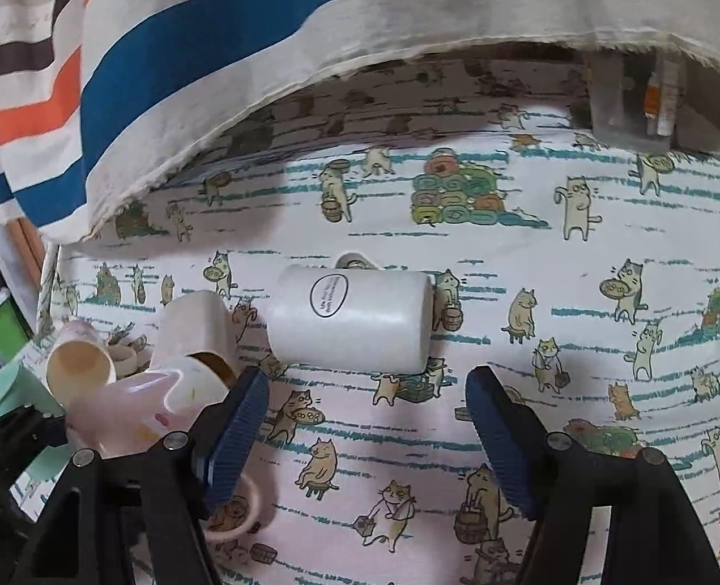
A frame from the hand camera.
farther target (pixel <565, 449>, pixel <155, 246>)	Pixel <155, 246>
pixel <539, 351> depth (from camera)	25.3 centimeters
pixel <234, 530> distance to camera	16.9 centimeters
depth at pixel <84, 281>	44.9 centimeters
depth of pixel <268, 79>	21.7 centimeters
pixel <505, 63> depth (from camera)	30.0 centimeters
